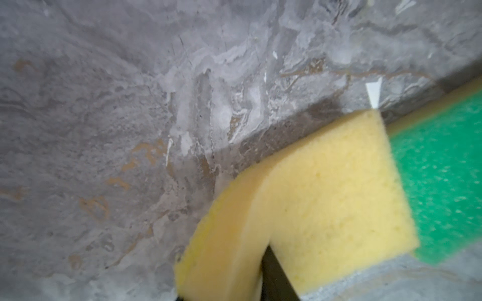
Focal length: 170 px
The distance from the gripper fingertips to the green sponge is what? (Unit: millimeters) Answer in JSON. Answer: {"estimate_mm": 114}
